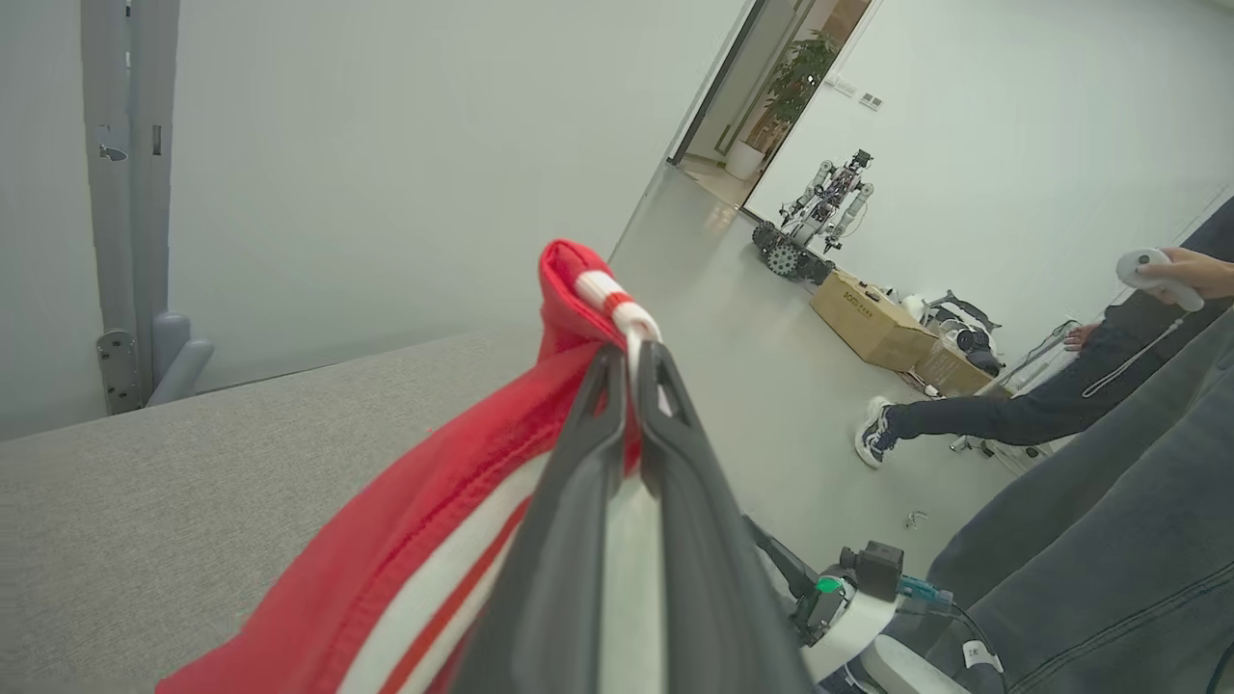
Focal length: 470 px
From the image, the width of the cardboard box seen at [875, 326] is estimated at 0.36 m.
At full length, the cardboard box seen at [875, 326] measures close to 0.79 m.
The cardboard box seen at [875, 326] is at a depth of 2.85 m.
